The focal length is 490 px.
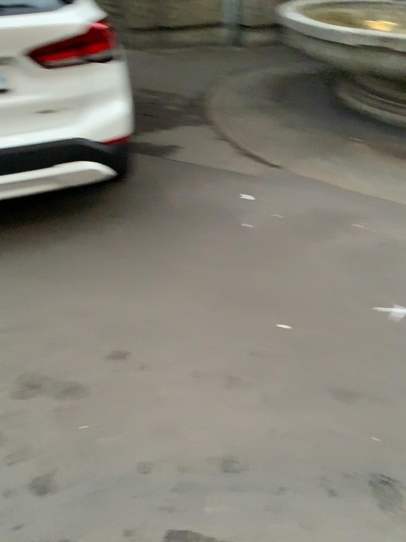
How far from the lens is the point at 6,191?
96.4 inches

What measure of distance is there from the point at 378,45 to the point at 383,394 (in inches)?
103

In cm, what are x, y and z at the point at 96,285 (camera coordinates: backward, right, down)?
(-232, -50, 7)

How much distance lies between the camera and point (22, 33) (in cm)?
218

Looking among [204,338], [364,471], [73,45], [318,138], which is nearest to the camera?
[364,471]

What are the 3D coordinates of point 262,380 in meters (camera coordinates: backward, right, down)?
(-1.81, 0.22, 0.40)

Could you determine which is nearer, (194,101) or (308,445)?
(308,445)

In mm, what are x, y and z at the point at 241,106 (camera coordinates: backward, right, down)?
(-4737, 372, -1599)

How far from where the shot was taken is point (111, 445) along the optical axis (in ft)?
5.16

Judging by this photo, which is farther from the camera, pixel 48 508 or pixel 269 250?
pixel 269 250

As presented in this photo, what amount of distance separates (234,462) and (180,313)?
0.76m

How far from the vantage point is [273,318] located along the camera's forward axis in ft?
6.92

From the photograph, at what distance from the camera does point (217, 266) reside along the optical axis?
2.45 metres

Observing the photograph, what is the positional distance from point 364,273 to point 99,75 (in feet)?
5.48

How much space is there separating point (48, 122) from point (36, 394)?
4.55ft

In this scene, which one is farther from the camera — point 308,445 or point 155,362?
point 155,362

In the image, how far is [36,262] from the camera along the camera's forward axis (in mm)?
2496

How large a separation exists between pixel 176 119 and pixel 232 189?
5.17 feet

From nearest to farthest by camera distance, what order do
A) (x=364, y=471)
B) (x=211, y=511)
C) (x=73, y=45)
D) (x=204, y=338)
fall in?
(x=211, y=511), (x=364, y=471), (x=204, y=338), (x=73, y=45)

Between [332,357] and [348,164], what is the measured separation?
6.58 ft

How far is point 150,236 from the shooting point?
2.71 m

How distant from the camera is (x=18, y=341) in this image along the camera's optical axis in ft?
6.53

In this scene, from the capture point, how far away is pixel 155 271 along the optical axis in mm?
2413
